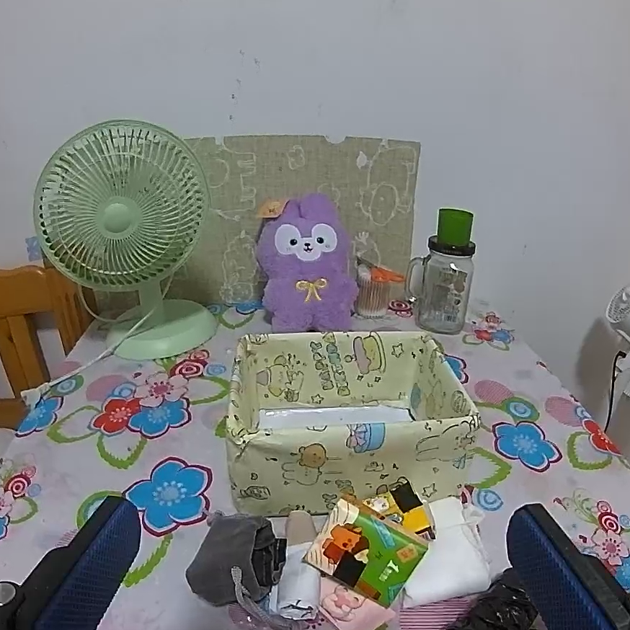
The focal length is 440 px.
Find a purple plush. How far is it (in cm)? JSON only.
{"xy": [302, 248], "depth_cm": 62.6}
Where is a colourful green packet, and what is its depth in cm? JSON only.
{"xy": [370, 554], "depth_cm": 28.5}
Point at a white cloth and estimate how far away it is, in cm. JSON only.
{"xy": [454, 567], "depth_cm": 30.0}
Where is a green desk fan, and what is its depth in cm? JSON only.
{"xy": [122, 196], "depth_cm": 43.2}
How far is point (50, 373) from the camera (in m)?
0.77
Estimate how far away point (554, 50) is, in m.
0.55
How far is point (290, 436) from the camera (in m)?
0.31
